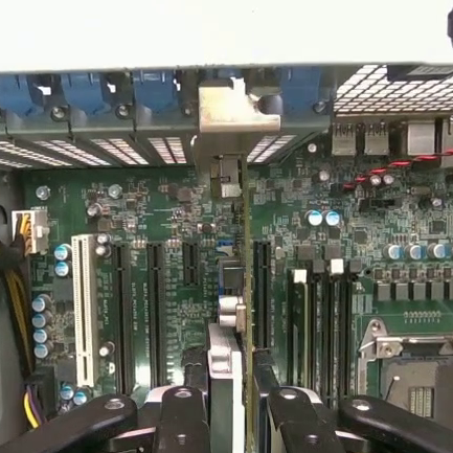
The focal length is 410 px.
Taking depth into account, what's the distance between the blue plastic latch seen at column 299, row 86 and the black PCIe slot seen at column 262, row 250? 12.6cm
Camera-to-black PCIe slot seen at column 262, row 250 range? 23.2cm
